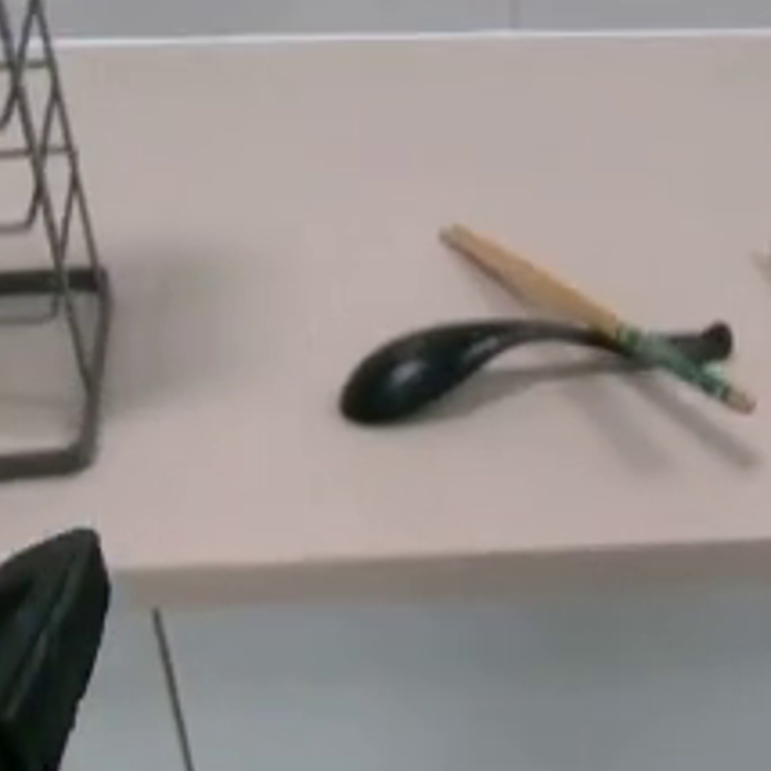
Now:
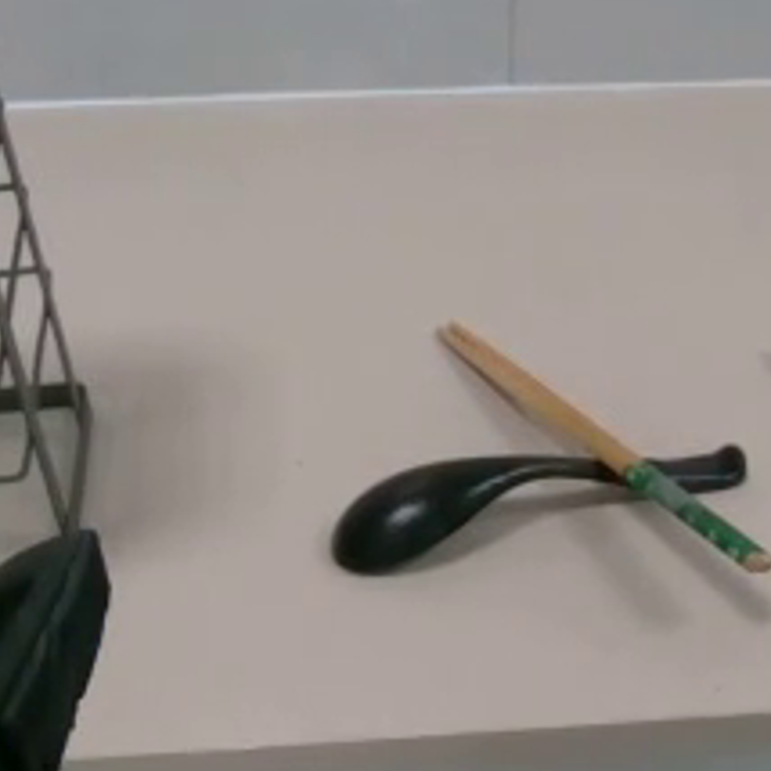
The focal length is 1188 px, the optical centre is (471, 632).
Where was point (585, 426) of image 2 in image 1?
[580, 303]
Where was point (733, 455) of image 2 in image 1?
[720, 331]
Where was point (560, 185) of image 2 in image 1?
[560, 116]
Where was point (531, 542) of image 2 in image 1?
[528, 403]
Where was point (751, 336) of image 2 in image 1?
[738, 239]
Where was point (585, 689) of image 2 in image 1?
[577, 520]
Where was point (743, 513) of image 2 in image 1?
[729, 382]
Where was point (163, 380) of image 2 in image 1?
[180, 270]
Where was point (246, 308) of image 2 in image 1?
[259, 213]
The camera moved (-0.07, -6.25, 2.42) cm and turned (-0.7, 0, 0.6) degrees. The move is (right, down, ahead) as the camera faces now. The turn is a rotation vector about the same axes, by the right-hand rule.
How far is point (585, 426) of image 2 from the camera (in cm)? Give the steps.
Same point in image 1: (580, 303)
Lens distortion: small
With the camera's turn undone = (580, 303) rotated by (0.7, 0, -0.6) degrees = (577, 286)
Parallax in y = 286 - 426 = -140 px
Pixels from centre = 286 - 632 = -346 px
Depth = (focal length * move down - pixels from centre * move ahead) / parallax = (1188 * (-6.25) - (-346) * 2.42) / (-140) = (-7425 - (-837.32)) / (-140) = -6587.68 / (-140) = 47.1 cm
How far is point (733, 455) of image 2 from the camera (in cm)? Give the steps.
Same point in image 1: (720, 331)
Lens distortion: small
With the camera's turn undone = (720, 331) rotated by (0.7, 0, -0.6) degrees = (718, 313)
Parallax in y = 313 - 455 = -142 px
Pixels from centre = 313 - 632 = -319 px
Depth = (focal length * move down - pixels from centre * move ahead) / parallax = (1188 * (-6.25) - (-319) * 2.42) / (-142) = (-7425 - (-771.98)) / (-142) = -6653.02 / (-142) = 46.9 cm
